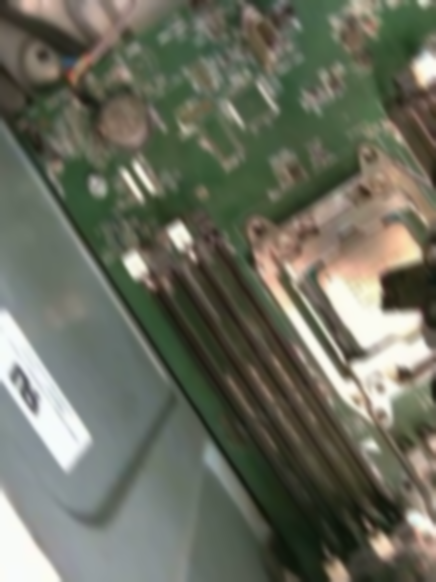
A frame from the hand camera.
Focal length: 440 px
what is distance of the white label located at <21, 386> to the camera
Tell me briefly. 74 mm or so.
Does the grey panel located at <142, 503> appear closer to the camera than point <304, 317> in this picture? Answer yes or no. yes
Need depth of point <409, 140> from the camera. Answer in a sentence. The camera is 183 mm from point <409, 140>.
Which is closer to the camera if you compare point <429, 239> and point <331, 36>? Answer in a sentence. Point <429, 239> is closest.
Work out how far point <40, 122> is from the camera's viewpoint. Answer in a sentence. Its depth is about 190 mm.
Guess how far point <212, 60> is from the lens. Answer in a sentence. Its depth is about 190 mm.
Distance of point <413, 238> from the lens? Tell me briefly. 177 mm, roughly.
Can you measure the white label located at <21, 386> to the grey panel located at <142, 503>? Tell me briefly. Around 36 mm.
